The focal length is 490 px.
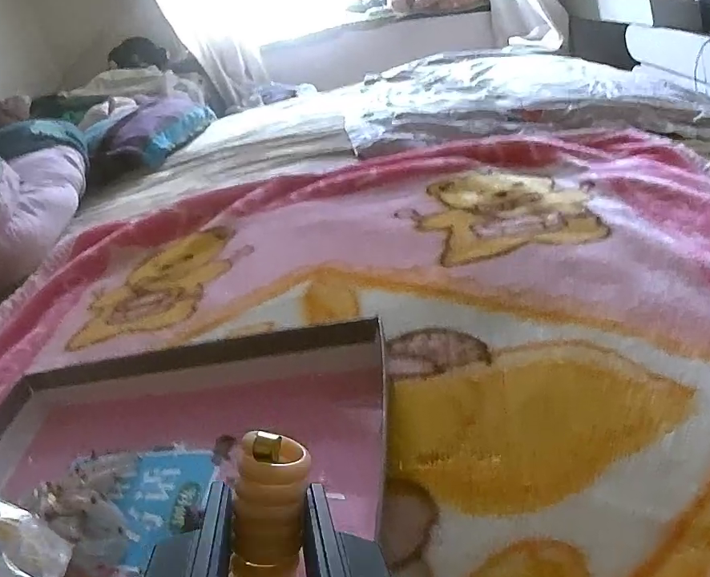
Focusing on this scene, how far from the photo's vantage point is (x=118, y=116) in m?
1.287

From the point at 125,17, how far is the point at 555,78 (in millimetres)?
2328

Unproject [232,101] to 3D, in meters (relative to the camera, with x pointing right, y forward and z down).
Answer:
(-0.596, 2.414, -1.006)

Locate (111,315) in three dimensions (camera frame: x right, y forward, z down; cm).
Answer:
(-25.9, 48.2, 2.3)

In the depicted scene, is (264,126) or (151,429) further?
(264,126)

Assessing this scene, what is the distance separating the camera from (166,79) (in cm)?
204.7

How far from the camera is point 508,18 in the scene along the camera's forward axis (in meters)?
2.332

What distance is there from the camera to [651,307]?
11.89 inches

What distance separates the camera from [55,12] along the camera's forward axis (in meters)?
2.185

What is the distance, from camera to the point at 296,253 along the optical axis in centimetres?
48.8

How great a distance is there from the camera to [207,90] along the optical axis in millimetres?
2340

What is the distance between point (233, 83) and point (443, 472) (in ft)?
8.508

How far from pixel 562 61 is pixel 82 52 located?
2.461m

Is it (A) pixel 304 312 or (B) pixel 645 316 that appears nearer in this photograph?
(B) pixel 645 316

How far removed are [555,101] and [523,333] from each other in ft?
2.022

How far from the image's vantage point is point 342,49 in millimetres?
2509

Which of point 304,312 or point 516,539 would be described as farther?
point 304,312
